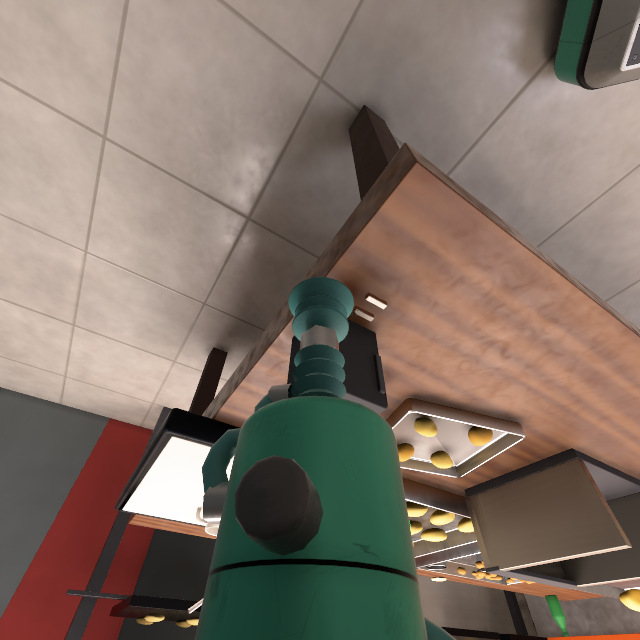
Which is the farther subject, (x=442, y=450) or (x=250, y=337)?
(x=250, y=337)

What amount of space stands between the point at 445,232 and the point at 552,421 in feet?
1.690

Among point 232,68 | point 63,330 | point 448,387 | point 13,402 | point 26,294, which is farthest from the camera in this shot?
point 13,402

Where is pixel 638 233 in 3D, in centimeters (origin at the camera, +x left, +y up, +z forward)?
(-120.1, 32.6, 122.8)

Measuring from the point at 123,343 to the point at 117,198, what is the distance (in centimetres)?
82.8

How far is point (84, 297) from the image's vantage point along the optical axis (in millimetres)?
1497

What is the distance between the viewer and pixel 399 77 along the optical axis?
921 mm

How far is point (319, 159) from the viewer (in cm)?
107.3

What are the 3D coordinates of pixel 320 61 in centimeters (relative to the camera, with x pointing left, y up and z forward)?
(-0.1, 71.5, 90.0)

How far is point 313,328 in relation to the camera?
4.19 inches

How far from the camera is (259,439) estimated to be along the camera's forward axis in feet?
0.222

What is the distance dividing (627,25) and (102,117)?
134.1 cm

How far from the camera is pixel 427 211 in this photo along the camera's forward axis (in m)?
0.358

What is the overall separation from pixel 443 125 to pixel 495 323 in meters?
0.812

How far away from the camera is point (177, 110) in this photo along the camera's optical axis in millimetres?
987

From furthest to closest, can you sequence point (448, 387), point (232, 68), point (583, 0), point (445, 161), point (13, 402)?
1. point (13, 402)
2. point (445, 161)
3. point (232, 68)
4. point (583, 0)
5. point (448, 387)

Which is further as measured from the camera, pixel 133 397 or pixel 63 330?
pixel 133 397

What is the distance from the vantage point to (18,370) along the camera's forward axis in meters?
1.882

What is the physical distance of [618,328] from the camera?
0.472m

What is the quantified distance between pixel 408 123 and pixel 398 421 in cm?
89.2

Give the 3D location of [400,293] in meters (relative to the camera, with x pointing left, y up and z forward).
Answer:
(-0.108, 0.036, 0.436)

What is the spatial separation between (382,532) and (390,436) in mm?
22

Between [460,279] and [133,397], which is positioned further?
[133,397]
